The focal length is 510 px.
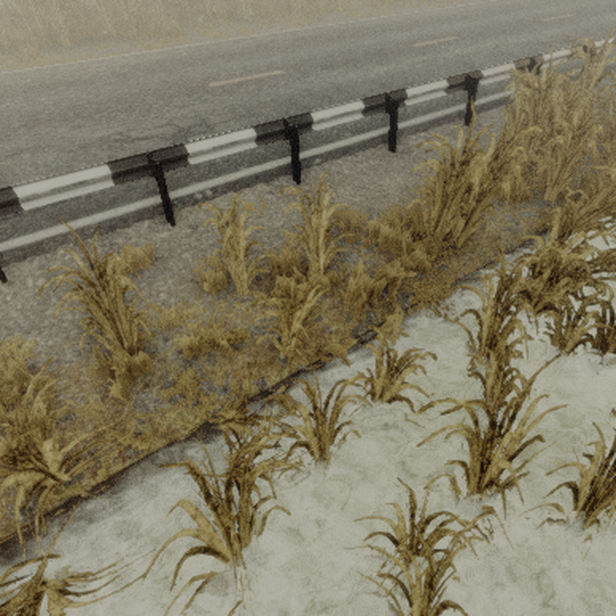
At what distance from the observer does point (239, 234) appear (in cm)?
543

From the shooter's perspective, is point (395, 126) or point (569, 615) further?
point (395, 126)

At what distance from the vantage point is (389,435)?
5.29 m

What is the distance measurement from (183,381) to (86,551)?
1.50 meters

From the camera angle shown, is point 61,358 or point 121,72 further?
point 121,72

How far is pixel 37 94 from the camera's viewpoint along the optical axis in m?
10.5

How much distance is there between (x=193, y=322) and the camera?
5.65 m

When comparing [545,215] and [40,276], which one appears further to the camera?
[545,215]

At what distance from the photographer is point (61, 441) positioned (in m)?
4.60

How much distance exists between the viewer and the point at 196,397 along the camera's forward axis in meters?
4.81

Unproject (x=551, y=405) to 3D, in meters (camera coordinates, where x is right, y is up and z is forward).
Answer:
(2.77, -1.10, 5.45)

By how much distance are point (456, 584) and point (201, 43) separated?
14008 mm

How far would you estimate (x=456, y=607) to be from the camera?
8.81 feet

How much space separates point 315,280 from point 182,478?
2451 mm

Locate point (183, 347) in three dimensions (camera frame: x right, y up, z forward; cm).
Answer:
(-114, -38, 502)

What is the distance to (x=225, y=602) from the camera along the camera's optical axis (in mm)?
4197

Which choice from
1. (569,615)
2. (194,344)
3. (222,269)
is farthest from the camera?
(222,269)

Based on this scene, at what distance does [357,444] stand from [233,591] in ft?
5.64

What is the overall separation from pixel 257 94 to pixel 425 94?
3424 millimetres

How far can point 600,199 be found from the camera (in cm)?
652

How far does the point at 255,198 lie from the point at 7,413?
14.4 ft

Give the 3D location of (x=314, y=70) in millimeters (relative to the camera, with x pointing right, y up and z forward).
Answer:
(212, 5329, 11593)

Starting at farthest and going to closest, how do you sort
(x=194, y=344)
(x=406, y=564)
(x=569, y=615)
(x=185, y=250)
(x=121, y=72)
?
(x=121, y=72), (x=185, y=250), (x=194, y=344), (x=569, y=615), (x=406, y=564)
